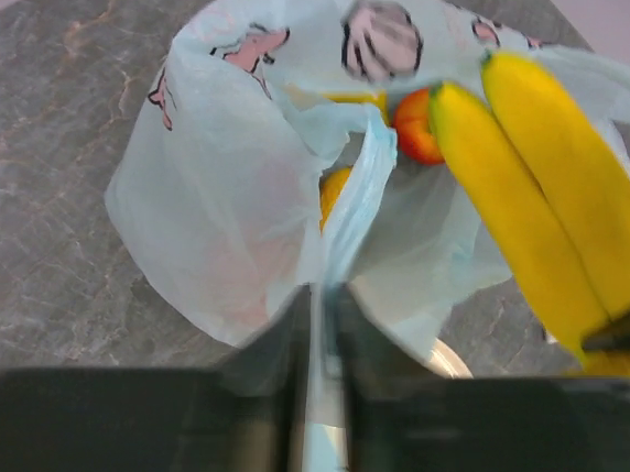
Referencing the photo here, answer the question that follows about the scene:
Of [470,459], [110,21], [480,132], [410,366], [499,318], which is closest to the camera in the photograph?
[470,459]

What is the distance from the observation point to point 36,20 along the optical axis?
385 mm

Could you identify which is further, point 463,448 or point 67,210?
point 67,210

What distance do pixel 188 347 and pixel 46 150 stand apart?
0.669 feet

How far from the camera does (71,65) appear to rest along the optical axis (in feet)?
1.264

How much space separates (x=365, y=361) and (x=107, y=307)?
0.328 m

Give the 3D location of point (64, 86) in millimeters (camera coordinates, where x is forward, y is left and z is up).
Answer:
(380, 218, 130)

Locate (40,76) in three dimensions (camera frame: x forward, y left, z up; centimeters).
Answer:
(37.7, 23.7, 13.8)

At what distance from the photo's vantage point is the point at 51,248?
35.3 centimetres

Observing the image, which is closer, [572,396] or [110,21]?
[572,396]

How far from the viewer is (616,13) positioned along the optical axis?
0.538 m

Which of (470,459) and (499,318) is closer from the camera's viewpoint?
(470,459)

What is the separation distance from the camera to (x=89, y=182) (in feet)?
1.215

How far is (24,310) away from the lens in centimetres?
34.0

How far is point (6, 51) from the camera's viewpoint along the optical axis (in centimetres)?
37.4

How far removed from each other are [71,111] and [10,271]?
0.468 feet

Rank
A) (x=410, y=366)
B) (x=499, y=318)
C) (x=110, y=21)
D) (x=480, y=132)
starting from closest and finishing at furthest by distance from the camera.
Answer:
(x=410, y=366)
(x=480, y=132)
(x=110, y=21)
(x=499, y=318)

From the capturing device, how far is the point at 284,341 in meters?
0.093

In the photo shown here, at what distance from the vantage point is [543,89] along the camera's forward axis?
192 mm

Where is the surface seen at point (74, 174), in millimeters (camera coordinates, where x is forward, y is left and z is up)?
(368, 203, 52)

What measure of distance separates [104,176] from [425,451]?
1.288 ft

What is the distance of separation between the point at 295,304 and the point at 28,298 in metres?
0.313

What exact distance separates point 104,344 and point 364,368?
33.0 cm
